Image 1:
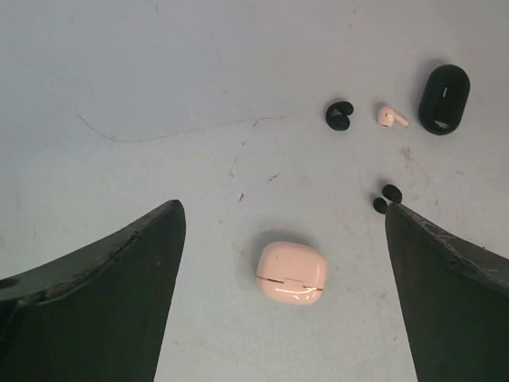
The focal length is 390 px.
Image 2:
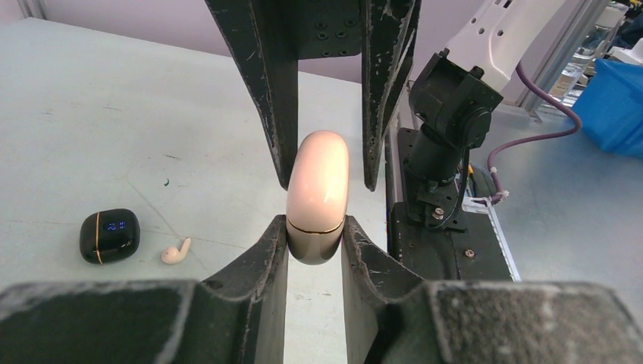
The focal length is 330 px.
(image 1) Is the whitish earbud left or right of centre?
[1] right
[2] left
[1]

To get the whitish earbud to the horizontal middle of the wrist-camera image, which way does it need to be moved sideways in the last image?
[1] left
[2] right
[2]

